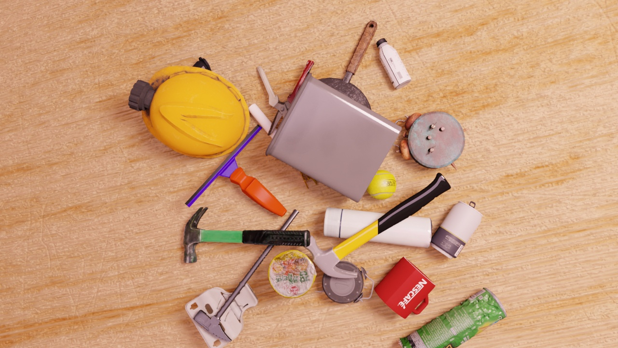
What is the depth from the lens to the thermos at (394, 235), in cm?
97.0
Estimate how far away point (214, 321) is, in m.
0.982
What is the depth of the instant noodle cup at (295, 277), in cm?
96.6
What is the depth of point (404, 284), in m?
0.911
